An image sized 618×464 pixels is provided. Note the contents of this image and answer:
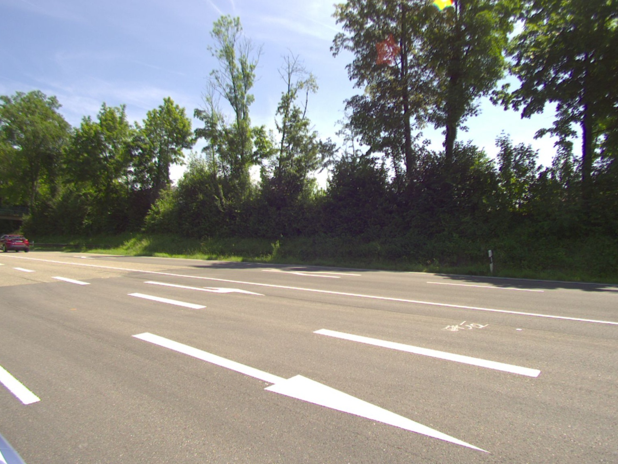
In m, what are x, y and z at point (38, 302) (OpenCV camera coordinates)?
(-6.12, 1.54, 9.06)

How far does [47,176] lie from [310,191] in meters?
48.0

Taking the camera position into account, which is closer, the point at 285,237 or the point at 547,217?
the point at 547,217

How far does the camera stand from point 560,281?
13.0 metres

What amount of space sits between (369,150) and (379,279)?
11024 millimetres

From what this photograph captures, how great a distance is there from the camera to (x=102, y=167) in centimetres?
4150

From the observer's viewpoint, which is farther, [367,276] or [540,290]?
[367,276]

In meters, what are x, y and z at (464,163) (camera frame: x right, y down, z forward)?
(7.89, -3.35, 20.43)

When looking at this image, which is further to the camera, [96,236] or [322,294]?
[96,236]

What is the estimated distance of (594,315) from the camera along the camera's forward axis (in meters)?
6.92

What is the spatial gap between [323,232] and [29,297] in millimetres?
16846

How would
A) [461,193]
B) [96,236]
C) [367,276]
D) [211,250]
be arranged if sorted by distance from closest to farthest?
[367,276] → [461,193] → [211,250] → [96,236]

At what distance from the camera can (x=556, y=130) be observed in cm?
1770

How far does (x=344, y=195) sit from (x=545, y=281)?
1331 centimetres

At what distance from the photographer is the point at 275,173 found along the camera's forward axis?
28.8m

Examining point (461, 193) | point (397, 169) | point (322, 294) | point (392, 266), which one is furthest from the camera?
point (397, 169)

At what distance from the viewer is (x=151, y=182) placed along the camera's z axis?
42880mm

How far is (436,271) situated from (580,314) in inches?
357

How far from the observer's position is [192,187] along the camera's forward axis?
34.4m

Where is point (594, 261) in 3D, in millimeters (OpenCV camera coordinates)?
(10869, 1075, 15418)

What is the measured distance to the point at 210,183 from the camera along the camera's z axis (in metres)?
35.8

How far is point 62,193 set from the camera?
50.9 m

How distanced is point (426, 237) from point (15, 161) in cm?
5910
